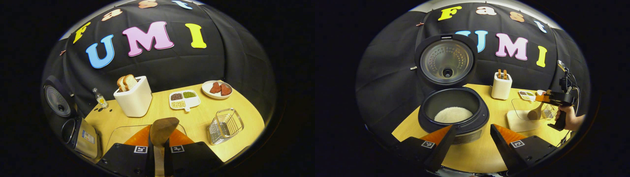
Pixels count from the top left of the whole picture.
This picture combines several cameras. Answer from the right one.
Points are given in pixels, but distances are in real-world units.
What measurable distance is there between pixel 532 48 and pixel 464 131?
98.0 cm

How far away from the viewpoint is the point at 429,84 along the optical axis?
30.0cm

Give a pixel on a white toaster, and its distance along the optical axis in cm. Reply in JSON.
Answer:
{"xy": [501, 86], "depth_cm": 48.3}

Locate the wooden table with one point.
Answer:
[482,152]

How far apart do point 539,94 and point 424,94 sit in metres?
1.302

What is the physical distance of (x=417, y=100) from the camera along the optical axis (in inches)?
31.96

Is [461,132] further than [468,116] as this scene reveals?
No

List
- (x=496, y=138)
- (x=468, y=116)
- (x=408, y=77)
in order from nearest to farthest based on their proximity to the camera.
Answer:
1. (x=496, y=138)
2. (x=468, y=116)
3. (x=408, y=77)

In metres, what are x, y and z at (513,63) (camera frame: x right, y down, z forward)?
(0.413, -0.313, 0.670)

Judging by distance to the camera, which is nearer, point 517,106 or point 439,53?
point 439,53

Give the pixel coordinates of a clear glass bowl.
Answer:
[526,109]

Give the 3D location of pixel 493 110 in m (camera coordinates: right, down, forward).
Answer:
(0.122, 0.133, 0.440)

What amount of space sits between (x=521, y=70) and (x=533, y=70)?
164mm

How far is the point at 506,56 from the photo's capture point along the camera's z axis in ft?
2.151

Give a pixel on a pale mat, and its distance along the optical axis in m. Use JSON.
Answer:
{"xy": [520, 122], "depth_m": 0.315}

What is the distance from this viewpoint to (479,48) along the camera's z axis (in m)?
0.660

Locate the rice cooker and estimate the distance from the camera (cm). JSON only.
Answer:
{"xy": [454, 110], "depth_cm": 34.8}

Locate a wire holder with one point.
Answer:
(549, 110)

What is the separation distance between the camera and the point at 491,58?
68.8 cm

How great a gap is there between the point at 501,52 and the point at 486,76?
0.313m

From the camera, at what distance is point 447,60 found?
0.880ft

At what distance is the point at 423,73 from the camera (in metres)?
0.263

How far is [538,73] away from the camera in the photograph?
64.2cm
